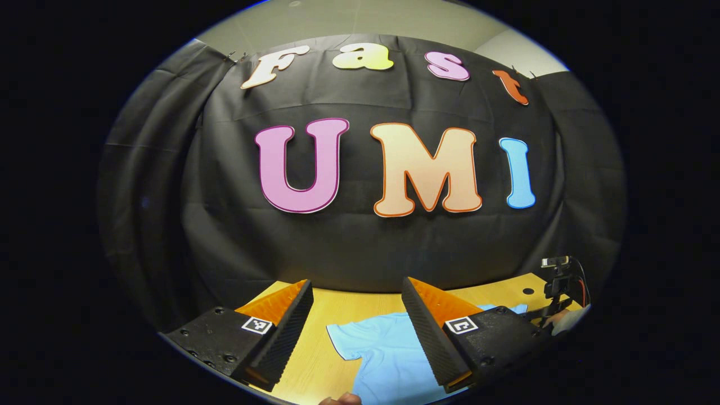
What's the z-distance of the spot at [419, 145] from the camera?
about 454 millimetres

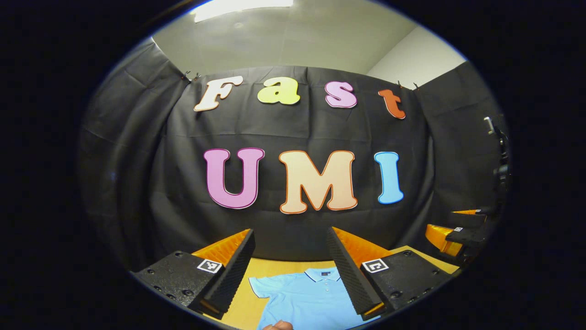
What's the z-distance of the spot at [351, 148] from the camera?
about 629 millimetres

